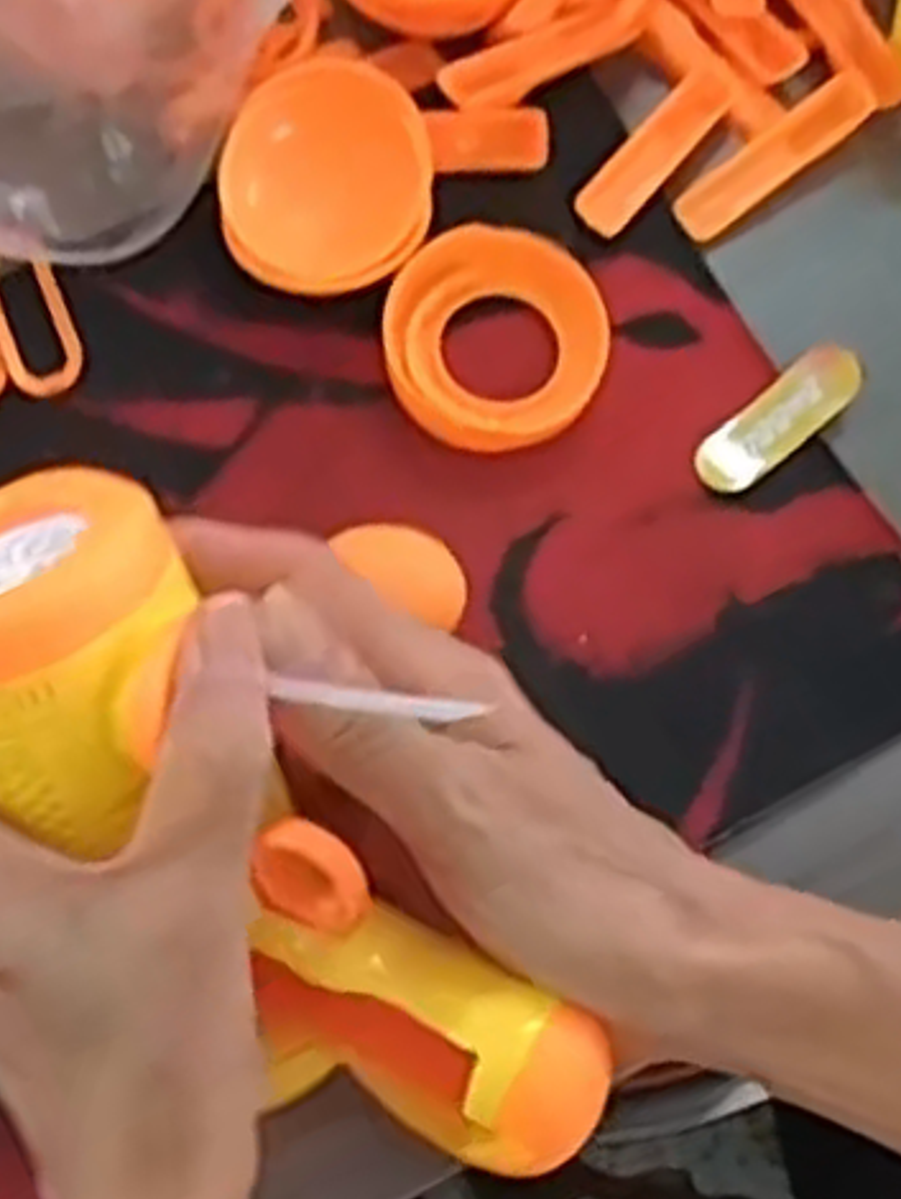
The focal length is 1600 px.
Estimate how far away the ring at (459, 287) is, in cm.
42.2
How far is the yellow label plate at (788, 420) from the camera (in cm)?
41.9
